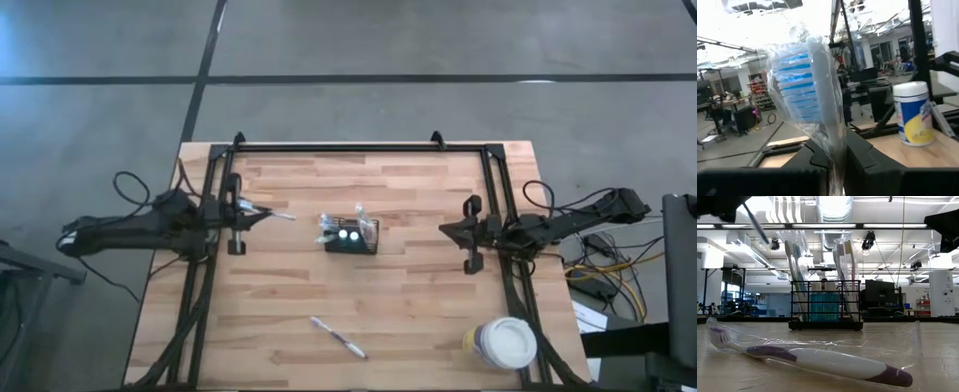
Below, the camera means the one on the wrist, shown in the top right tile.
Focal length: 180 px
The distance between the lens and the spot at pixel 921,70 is 734 millimeters.
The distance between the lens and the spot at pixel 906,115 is 668 millimeters.
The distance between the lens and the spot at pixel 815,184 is 37 millimeters.
